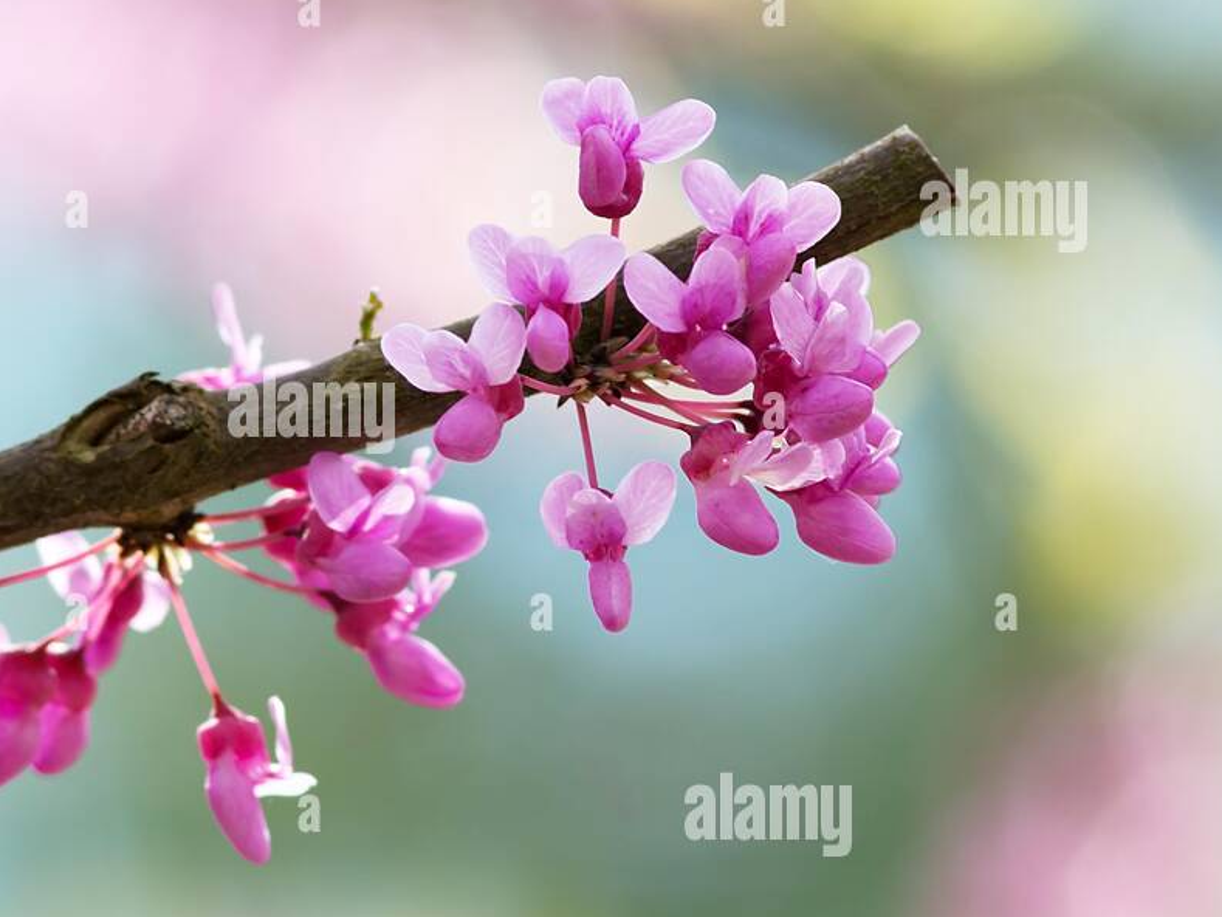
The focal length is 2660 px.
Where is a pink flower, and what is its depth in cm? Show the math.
Location: (378, 528)
Opposite edges: (304, 528), (485, 528)
Size in pixels = 485 - 304 = 181 px
Real size ≈ 1.3 cm
Depth = focal length × real size / size in pixels = 2660 × 1.3 / 181 = 19.1 cm
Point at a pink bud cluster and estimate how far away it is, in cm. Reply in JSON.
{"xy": [137, 589], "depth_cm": 19.8}
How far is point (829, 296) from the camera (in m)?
0.175
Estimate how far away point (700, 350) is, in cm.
17.2
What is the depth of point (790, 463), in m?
0.175
